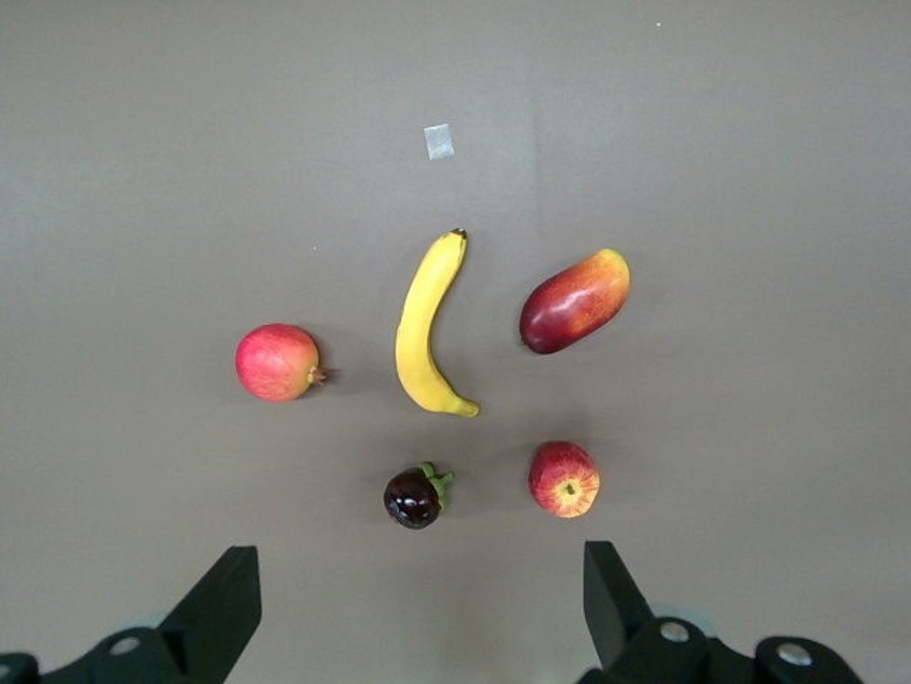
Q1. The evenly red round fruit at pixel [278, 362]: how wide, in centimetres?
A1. 7.8

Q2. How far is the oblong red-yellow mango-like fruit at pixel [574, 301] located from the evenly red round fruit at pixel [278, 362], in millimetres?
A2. 280

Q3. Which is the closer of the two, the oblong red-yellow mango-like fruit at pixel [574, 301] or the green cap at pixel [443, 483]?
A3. oblong red-yellow mango-like fruit

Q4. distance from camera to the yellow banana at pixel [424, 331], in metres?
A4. 0.536

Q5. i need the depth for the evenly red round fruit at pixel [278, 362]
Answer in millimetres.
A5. 515

